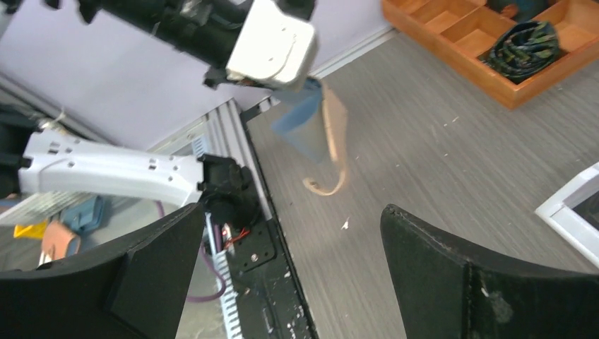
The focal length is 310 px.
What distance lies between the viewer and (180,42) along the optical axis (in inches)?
9.26

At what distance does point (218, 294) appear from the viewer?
501 millimetres

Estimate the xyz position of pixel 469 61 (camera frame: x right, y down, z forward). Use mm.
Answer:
(272, -176, 474)

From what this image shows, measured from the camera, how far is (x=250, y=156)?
62.0 centimetres

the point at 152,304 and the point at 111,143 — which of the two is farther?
the point at 111,143

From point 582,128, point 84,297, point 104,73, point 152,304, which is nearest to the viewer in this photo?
point 84,297

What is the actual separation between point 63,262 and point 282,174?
492 millimetres

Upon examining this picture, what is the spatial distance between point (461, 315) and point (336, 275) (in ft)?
1.266

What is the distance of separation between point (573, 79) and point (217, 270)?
0.627m

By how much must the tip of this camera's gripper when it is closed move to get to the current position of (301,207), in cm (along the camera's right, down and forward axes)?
(1.2, 4.0, 37.3)

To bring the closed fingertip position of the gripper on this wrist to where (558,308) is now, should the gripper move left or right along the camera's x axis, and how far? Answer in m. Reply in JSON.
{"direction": "right", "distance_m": 0.048}

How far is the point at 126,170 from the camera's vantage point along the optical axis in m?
0.380

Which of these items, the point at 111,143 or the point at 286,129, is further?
the point at 111,143

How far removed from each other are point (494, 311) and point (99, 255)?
9.9cm

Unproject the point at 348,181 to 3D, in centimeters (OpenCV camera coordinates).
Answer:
(8.8, 1.3, 50.9)

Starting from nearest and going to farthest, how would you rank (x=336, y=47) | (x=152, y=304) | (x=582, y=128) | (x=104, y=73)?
(x=152, y=304) < (x=582, y=128) < (x=104, y=73) < (x=336, y=47)

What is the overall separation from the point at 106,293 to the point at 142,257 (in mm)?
18

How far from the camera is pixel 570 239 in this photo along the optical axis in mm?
334

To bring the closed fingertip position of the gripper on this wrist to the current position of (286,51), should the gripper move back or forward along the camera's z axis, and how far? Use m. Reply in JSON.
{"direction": "forward", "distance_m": 0.035}

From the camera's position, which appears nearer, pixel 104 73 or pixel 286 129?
pixel 286 129

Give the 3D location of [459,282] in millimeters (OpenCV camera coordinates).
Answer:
(42, 28, 78)

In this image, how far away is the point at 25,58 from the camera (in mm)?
526

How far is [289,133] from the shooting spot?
0.902ft

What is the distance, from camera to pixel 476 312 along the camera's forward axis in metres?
0.071

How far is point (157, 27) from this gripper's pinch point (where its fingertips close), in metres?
0.178

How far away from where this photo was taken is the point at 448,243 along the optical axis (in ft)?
0.303

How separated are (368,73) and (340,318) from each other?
447 millimetres
